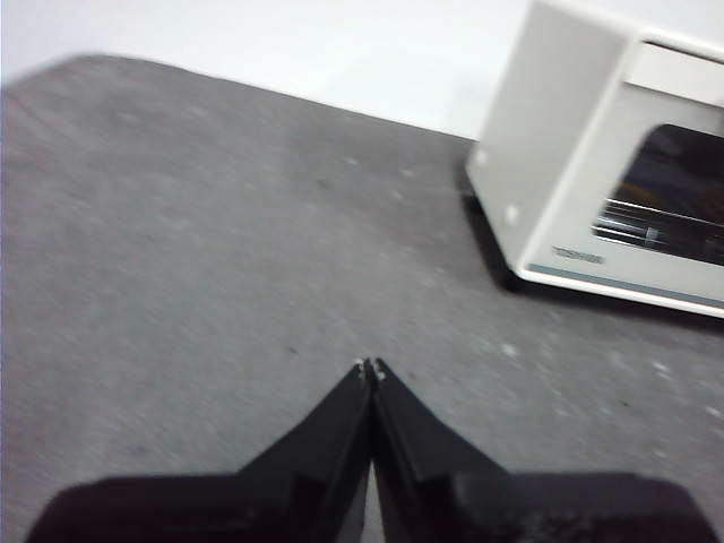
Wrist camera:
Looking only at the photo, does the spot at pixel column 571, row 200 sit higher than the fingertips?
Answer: Yes.
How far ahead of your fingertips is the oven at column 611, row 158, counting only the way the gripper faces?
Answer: 23.9 centimetres along the approach axis.
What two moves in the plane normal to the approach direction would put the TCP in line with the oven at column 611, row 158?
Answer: 15.7 centimetres to the right and 2.2 centimetres up, then it's aligned.
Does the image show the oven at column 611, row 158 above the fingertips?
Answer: Yes.
